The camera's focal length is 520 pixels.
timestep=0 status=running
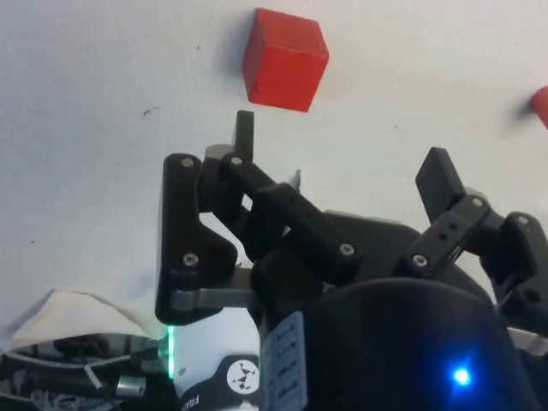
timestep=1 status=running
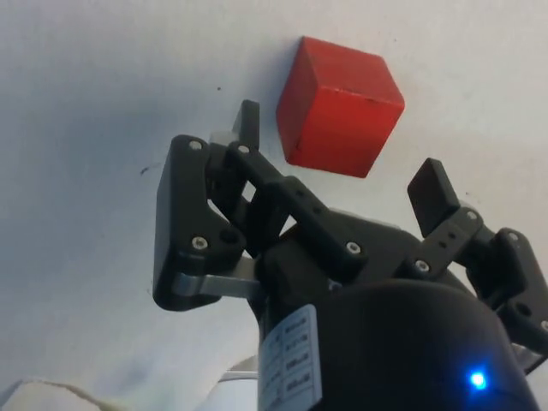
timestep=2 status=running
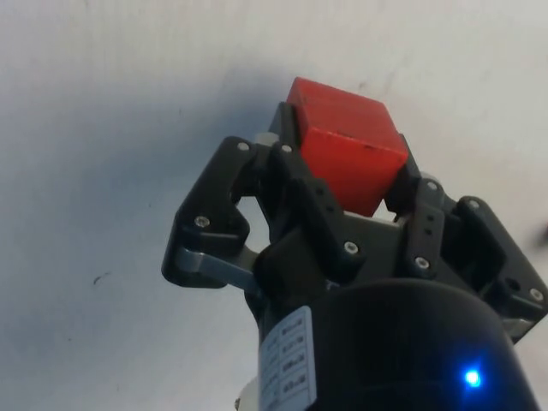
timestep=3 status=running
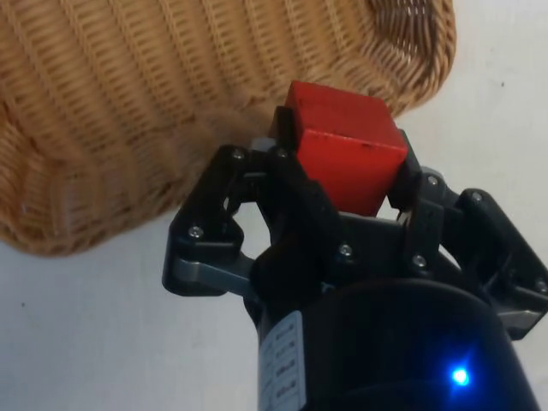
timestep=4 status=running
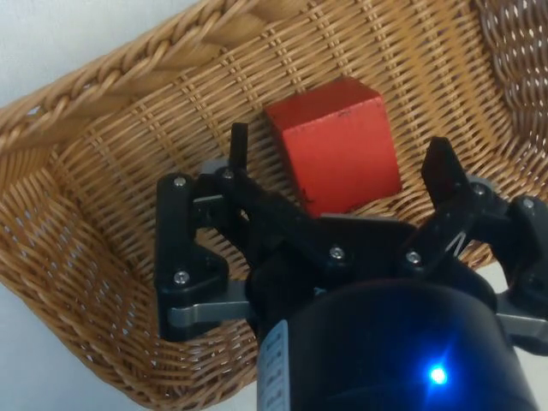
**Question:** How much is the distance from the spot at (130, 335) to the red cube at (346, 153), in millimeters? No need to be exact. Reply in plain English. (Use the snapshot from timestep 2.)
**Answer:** Best guess: 287 mm.

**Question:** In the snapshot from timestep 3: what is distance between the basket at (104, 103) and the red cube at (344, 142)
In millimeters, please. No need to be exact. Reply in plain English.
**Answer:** About 196 mm, straight-line.

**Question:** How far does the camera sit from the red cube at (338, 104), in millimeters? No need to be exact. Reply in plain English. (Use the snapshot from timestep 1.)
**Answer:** That's 257 mm.

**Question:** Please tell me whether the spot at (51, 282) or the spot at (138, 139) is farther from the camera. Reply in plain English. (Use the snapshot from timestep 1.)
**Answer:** Looks like the spot at (51, 282).

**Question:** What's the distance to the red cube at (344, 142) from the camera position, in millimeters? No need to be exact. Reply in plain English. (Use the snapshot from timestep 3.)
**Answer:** The depth is 196 mm.

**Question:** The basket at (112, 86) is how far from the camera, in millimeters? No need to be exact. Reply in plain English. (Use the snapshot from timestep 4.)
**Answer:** Its depth is about 222 mm.

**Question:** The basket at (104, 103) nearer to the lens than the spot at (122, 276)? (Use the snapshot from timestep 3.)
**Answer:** Yes.

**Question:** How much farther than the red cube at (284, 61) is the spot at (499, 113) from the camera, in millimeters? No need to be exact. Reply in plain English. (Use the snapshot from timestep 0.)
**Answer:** Roughly 130 mm.

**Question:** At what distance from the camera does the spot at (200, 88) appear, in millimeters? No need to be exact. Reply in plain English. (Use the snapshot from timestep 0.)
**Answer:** Roughly 434 mm from the viewpoint.

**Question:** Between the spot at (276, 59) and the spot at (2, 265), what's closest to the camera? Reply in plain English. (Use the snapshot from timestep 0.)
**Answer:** The spot at (276, 59) is the nearer one.

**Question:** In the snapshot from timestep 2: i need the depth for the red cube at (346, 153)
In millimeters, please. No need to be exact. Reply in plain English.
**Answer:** Its depth is about 202 mm.

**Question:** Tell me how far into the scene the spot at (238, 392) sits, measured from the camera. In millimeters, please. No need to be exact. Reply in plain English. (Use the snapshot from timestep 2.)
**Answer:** 482 mm or so.

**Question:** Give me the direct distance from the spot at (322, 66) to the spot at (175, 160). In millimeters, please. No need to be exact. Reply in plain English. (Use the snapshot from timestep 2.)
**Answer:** Around 109 mm.

